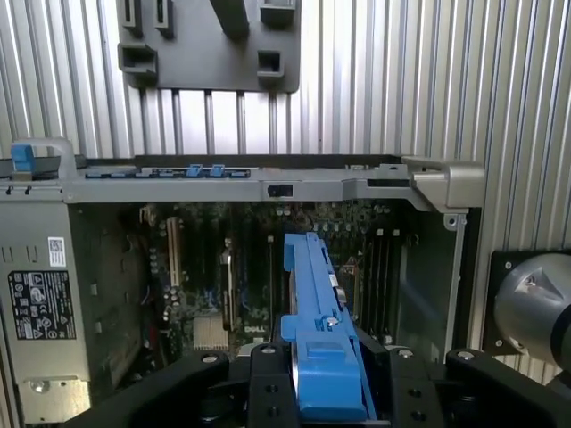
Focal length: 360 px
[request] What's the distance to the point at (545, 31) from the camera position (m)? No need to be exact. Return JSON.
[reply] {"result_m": 0.44}
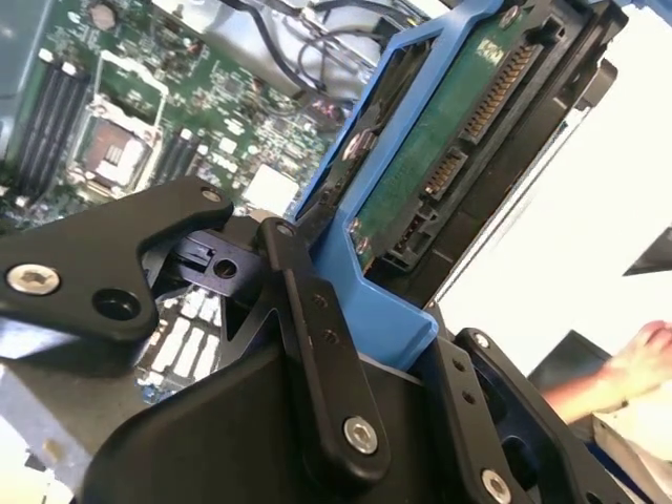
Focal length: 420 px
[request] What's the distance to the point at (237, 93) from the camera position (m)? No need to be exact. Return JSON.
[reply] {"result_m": 0.42}
